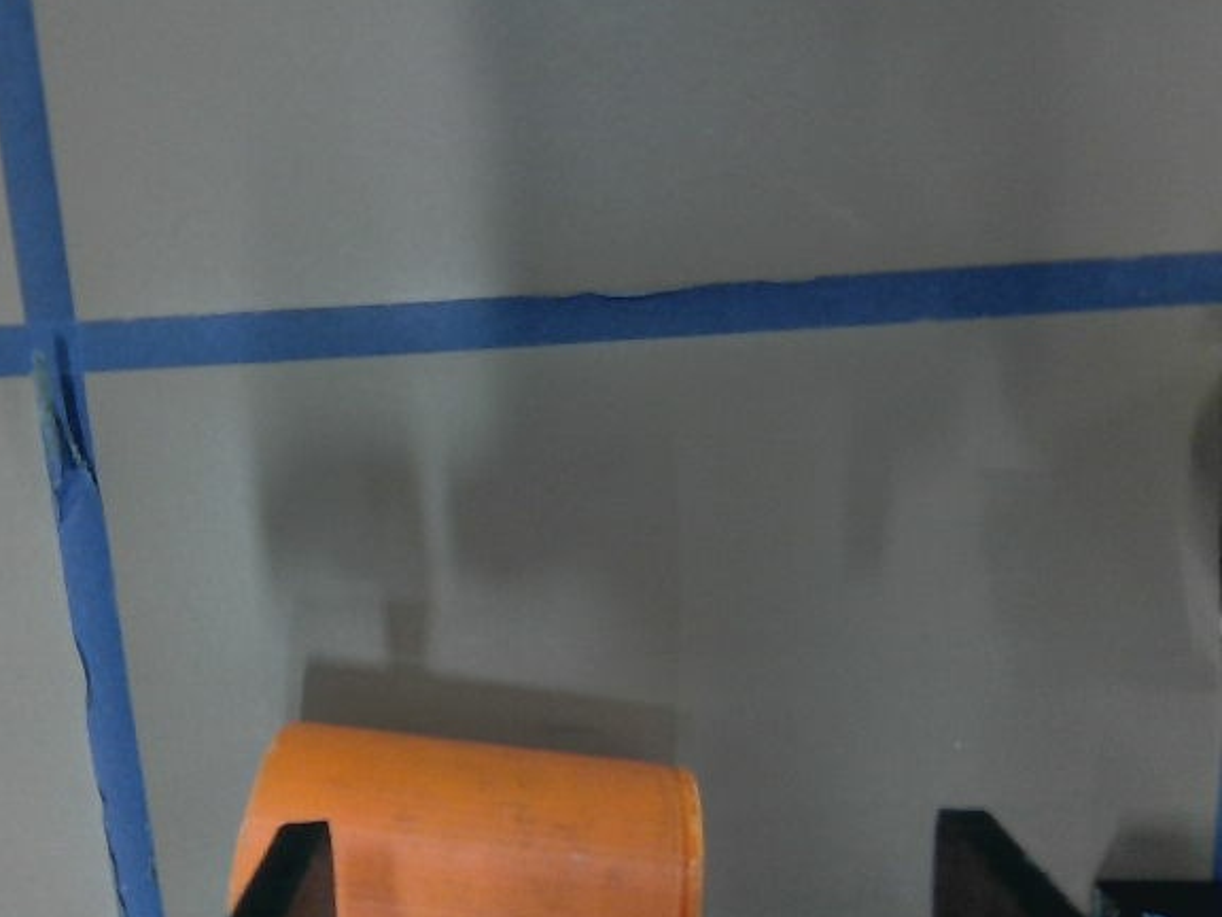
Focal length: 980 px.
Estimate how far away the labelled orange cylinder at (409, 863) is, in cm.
17.0
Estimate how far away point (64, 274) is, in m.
0.190
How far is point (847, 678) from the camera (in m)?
0.205
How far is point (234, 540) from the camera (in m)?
0.200
